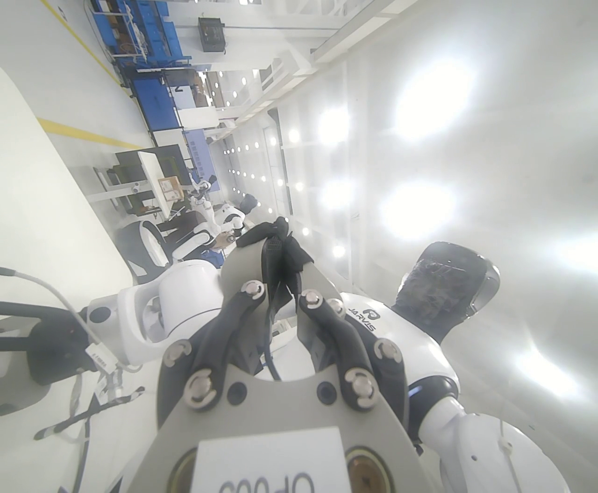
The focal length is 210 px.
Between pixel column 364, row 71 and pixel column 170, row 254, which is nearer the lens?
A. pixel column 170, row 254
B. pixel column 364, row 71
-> A
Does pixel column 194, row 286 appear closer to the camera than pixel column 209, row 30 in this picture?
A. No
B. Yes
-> B
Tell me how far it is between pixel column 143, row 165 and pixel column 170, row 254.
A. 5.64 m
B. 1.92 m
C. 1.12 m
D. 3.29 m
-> C
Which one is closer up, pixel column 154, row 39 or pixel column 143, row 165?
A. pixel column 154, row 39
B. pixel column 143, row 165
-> B
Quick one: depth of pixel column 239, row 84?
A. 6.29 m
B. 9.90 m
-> A
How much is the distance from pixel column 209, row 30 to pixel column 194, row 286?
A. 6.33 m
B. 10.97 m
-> A
